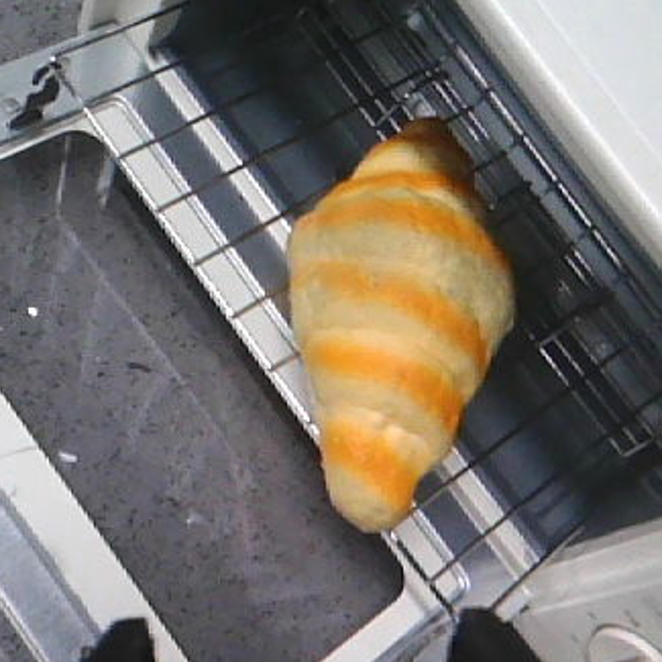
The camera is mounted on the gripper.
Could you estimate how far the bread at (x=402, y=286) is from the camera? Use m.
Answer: It's about 0.315 m away.
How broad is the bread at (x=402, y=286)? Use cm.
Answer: That'd be about 7.3 cm.
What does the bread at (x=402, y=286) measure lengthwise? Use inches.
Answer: Best guess, 4.4 in.
